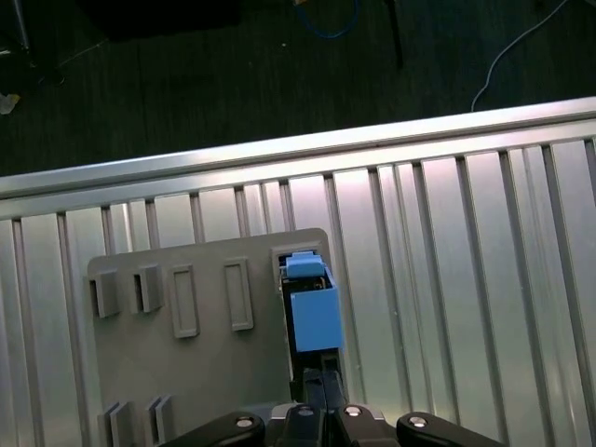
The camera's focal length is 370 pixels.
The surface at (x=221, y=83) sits 1.145 meters from the camera.
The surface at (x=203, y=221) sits 0.321 meters from the camera.
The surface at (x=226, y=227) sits 0.321 meters from the camera.
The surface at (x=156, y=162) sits 0.322 meters from the camera.
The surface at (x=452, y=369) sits 0.320 meters from the camera.
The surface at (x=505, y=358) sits 0.320 meters from the camera.
